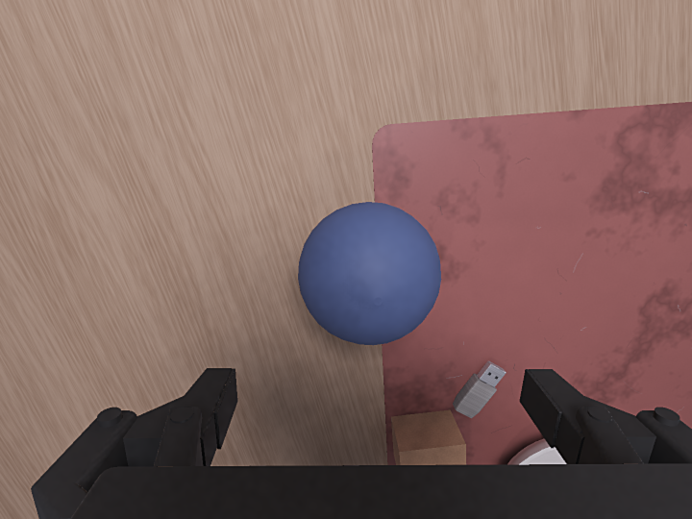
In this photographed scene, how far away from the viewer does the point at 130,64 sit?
190 millimetres

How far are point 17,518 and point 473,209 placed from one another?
0.351 metres

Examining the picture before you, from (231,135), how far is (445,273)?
136 millimetres

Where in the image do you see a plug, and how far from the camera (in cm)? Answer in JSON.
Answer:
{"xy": [478, 389], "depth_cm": 24.4}

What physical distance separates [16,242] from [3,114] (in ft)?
0.209

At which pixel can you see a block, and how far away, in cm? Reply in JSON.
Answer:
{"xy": [428, 439], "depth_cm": 23.5}

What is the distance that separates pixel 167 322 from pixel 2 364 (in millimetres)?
99

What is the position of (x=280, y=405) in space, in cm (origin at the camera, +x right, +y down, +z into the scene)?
(-4.1, 9.0, 25.0)

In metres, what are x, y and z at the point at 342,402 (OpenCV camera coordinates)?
(-0.002, 0.089, 0.252)

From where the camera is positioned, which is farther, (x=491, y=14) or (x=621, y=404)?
(x=621, y=404)

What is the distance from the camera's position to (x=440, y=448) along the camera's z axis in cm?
22.9

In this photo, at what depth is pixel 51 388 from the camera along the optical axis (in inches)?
9.39

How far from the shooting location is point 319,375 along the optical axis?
9.66 inches

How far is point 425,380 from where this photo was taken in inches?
9.83

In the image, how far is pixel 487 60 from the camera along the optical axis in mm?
197

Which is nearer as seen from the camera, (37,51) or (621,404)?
(37,51)

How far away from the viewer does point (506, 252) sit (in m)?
0.227

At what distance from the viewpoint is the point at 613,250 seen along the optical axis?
0.230m

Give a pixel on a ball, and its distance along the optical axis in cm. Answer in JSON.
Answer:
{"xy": [369, 273], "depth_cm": 15.8}

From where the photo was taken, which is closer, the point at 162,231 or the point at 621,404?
the point at 162,231
